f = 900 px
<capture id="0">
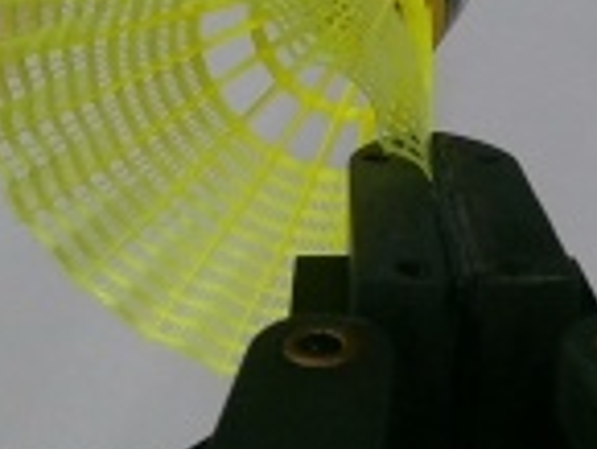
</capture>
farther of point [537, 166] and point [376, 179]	point [537, 166]
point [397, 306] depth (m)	0.082
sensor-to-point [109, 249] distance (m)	0.134
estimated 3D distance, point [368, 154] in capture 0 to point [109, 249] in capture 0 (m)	0.042
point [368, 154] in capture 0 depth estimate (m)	0.118
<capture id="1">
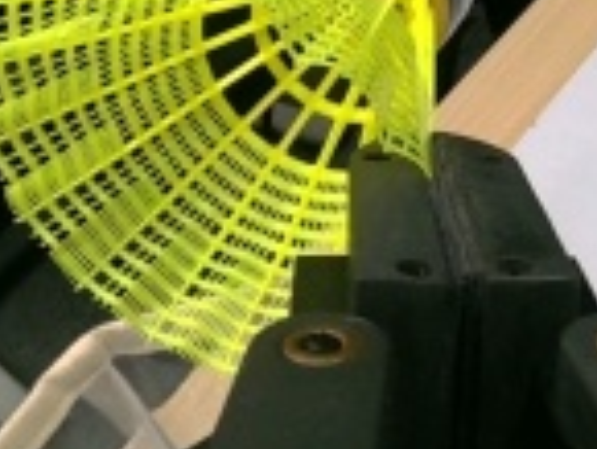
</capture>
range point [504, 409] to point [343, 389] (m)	0.021
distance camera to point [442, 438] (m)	0.085
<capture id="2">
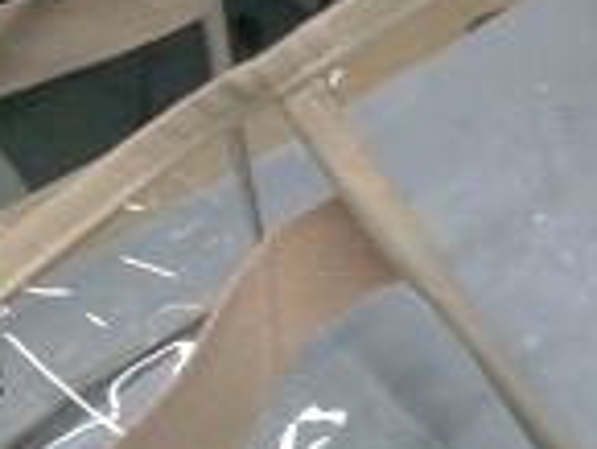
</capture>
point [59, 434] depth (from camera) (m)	0.358
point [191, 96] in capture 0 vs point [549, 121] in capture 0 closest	point [191, 96] in capture 0
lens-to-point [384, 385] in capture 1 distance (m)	0.071
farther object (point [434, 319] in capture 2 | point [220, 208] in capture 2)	point [220, 208] in capture 2
